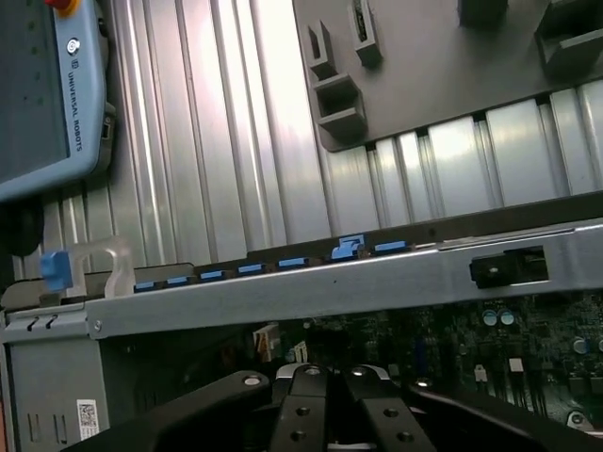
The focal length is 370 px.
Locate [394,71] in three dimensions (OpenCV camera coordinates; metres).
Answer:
(0.072, -0.123, 0.285)

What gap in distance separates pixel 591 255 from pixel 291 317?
0.092 m

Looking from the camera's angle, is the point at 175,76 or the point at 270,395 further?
the point at 175,76

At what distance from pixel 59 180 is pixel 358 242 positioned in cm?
35.2

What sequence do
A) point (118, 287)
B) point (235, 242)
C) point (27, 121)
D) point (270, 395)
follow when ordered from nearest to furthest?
point (270, 395), point (118, 287), point (235, 242), point (27, 121)

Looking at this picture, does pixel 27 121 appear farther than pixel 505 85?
Yes

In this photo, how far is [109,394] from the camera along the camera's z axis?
17.6 centimetres

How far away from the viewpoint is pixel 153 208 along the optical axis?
1.223 ft

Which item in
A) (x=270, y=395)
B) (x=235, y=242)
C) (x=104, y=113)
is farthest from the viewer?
(x=104, y=113)

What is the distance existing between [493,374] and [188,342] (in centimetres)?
19.8

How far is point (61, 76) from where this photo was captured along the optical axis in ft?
1.232

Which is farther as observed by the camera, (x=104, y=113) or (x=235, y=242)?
(x=104, y=113)

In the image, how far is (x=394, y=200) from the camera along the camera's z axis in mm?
287

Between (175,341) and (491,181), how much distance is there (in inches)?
9.34

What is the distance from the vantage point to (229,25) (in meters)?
0.345

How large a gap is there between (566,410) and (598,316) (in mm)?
61

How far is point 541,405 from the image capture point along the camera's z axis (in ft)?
0.758

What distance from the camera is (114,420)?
6.94 inches

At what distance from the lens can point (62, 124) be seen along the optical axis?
0.376 meters

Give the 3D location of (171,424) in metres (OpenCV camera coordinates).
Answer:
(-0.028, 0.042, 0.080)

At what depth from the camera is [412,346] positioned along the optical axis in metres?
0.263

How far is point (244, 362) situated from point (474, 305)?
161mm

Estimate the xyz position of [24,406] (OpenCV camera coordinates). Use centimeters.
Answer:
(-14.6, 9.3, 19.4)
